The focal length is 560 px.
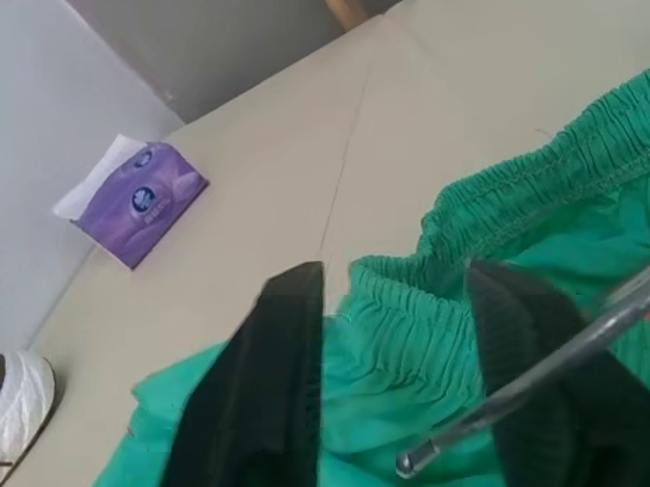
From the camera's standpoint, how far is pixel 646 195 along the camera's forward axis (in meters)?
0.183

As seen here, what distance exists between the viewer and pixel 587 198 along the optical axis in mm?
197

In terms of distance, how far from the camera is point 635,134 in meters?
0.185

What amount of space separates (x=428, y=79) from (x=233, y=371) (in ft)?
1.350

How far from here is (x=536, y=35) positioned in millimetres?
385

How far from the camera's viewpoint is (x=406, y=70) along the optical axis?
0.477 meters

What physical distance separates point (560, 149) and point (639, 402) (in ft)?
0.506

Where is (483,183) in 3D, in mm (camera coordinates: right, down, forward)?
(60, -23, 208)

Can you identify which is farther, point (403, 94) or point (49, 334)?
point (49, 334)

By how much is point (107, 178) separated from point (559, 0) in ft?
1.467

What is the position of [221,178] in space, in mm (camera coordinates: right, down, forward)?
(-108, -67, 582)

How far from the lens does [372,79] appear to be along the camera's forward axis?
0.511 meters

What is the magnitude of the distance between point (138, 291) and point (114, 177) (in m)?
0.125

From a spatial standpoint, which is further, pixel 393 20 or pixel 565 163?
pixel 393 20

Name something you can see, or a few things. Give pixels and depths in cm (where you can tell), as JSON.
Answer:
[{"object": "teal-green gathered-waist fabric shorts", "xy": [574, 207], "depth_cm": 19.9}, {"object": "thin wire hanger", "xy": [567, 350]}, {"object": "beige counter", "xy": [462, 58], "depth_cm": 43.1}]

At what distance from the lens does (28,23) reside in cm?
71.1

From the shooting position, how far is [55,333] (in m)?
0.583

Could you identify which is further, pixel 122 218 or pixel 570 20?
pixel 122 218
